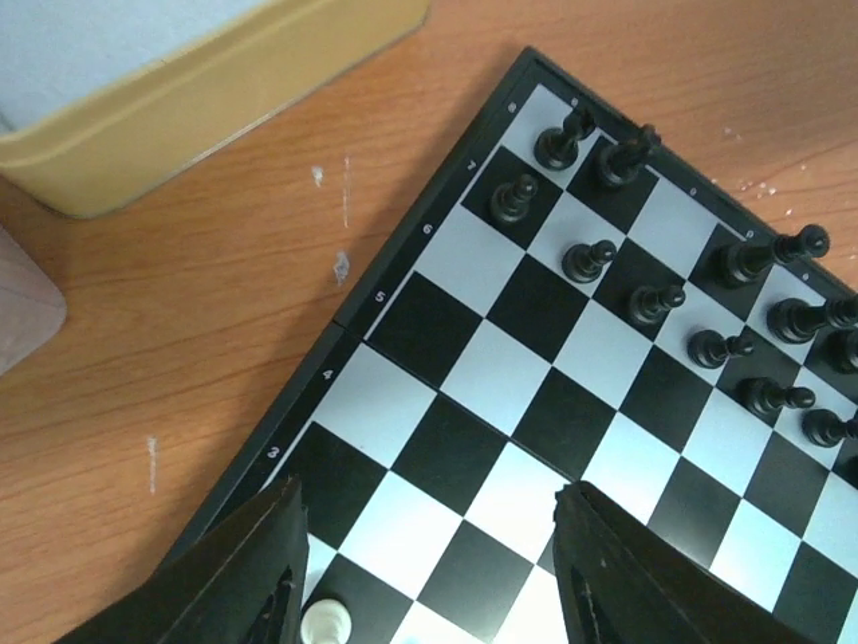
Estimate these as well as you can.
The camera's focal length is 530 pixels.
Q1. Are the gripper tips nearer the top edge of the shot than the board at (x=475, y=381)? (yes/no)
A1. no

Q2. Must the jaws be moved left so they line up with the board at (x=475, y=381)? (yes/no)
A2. no

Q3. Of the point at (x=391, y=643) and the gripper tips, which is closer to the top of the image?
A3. the gripper tips

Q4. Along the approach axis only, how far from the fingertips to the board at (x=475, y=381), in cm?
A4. 9.4 centimeters

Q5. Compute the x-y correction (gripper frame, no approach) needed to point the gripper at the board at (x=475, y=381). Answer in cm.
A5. 1.6 centimeters to the right and 2.8 centimeters down

